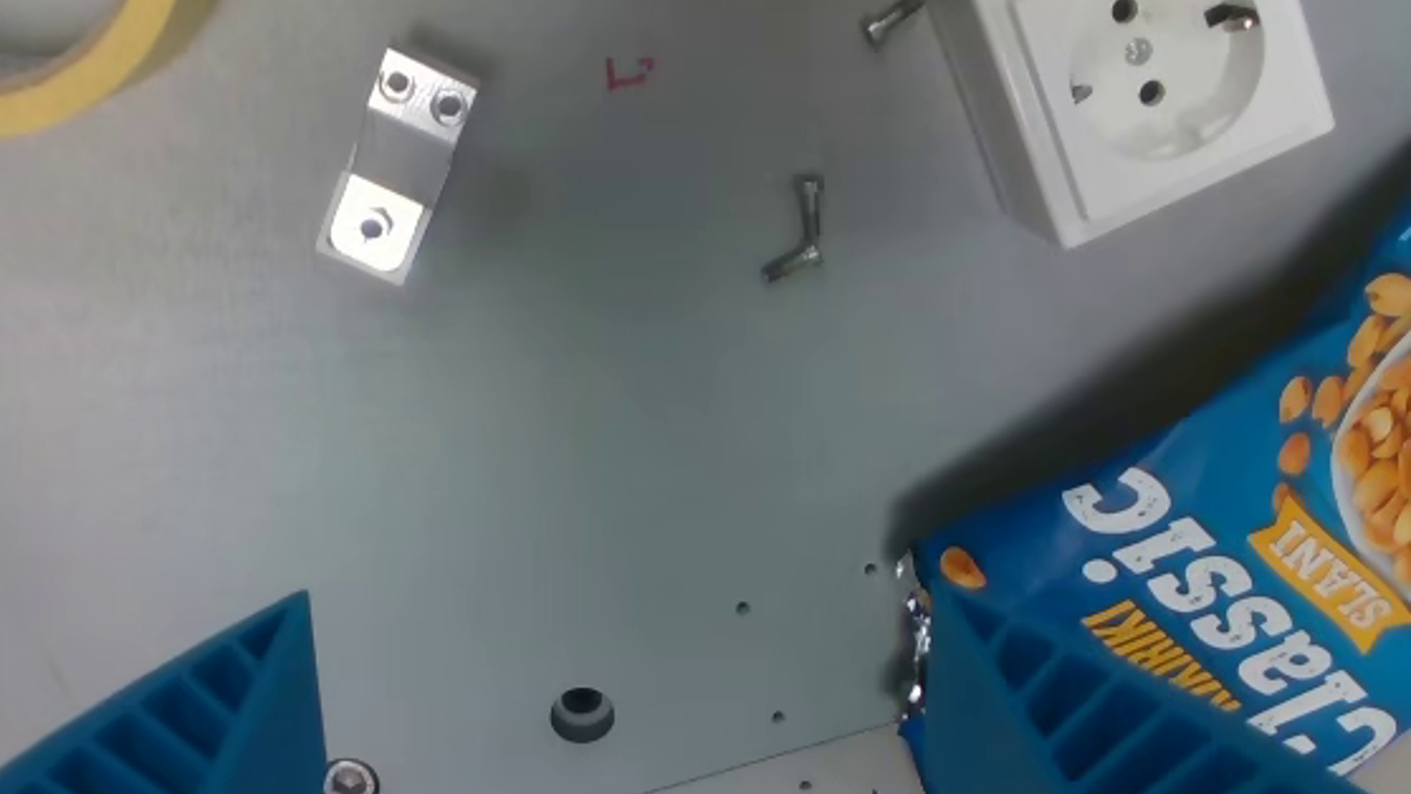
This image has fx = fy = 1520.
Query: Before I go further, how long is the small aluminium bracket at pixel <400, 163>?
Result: 52 mm.
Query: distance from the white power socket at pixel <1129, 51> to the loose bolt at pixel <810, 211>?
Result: Looks like 79 mm.
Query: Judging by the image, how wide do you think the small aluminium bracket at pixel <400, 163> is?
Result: About 22 mm, judging by the image.
